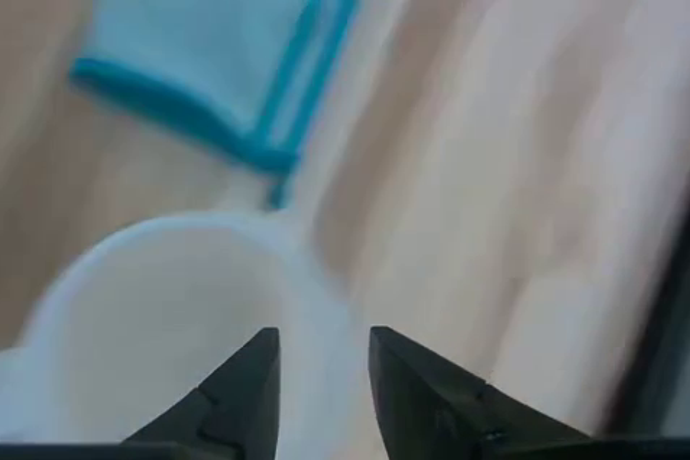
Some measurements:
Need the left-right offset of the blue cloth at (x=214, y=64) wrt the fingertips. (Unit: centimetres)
Left by 3.6 cm.
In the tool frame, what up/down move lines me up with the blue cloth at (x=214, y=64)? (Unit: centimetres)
Up by 6.4 cm.
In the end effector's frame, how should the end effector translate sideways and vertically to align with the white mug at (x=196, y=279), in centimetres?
Left by 4.6 cm; down by 2.2 cm.
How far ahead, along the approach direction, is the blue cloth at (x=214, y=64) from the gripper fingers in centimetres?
10.3 cm.
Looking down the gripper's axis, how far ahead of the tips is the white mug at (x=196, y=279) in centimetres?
8.9 cm.
